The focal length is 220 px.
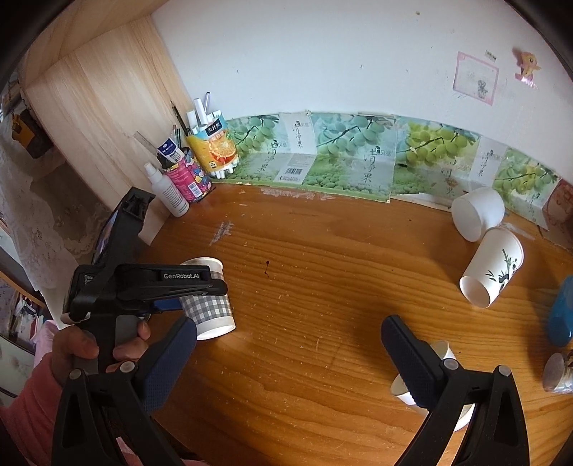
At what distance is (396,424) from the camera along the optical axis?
14.3 centimetres

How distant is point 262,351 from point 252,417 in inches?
3.34

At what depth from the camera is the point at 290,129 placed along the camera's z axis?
41.1cm

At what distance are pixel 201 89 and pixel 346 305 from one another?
1.621 feet

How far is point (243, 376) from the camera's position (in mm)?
218

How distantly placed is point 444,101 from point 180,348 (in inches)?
16.44

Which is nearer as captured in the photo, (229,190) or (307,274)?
(307,274)

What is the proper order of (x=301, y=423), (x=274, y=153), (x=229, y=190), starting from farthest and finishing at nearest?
(x=274, y=153)
(x=229, y=190)
(x=301, y=423)

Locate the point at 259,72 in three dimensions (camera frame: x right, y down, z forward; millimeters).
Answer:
(-50, -294, 323)

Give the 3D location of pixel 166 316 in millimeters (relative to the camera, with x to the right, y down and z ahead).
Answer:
(-190, 127, 292)

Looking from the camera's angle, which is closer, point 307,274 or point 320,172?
point 307,274

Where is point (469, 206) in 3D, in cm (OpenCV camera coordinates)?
(24.4, -4.3, 22.1)

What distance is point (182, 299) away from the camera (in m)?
0.228

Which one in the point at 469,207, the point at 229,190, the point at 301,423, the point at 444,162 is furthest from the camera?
the point at 229,190

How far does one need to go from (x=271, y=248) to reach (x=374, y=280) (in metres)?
0.149

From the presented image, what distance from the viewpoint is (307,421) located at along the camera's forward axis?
0.171 m

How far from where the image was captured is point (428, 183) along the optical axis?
325 mm

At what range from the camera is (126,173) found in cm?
32.8

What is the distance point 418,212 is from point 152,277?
0.346 m

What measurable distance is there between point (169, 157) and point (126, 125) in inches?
4.82

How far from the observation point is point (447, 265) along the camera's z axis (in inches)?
9.31

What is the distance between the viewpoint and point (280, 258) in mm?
307

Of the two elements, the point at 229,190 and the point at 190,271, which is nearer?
the point at 190,271
